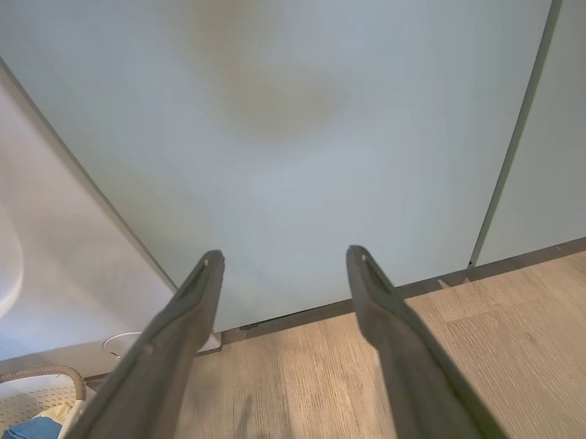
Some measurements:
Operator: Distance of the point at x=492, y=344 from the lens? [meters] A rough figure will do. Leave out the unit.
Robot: 0.47
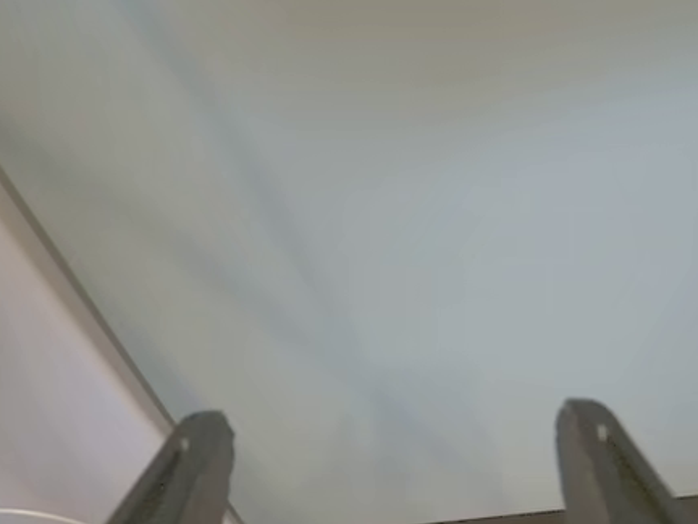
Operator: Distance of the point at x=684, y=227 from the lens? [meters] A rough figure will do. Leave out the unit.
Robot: 0.23
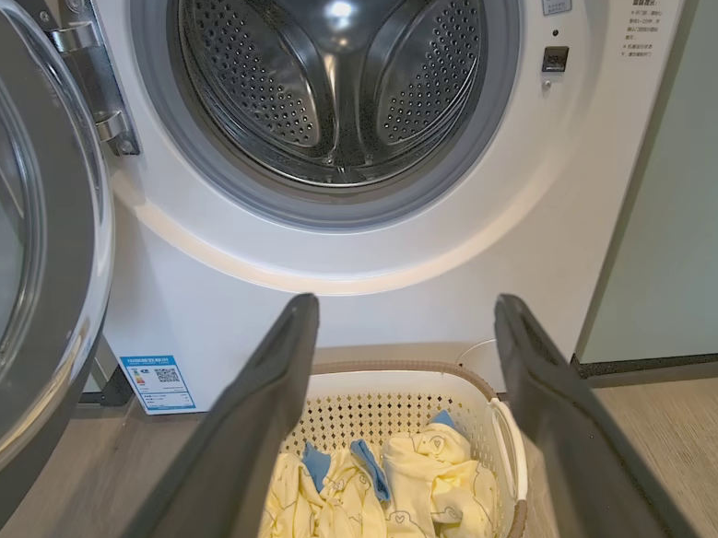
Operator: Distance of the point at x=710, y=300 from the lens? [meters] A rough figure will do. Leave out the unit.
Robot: 0.55
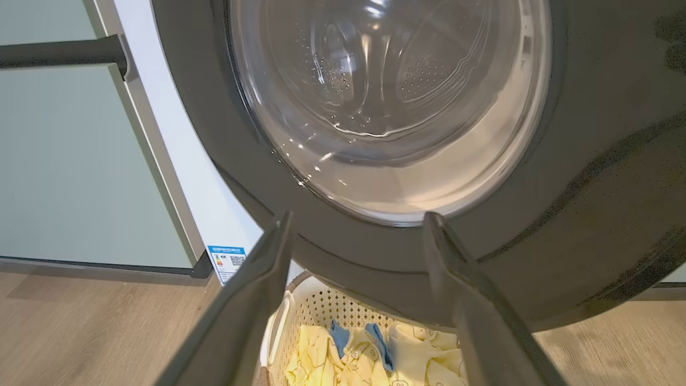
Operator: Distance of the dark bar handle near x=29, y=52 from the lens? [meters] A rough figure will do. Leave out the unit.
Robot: 0.41
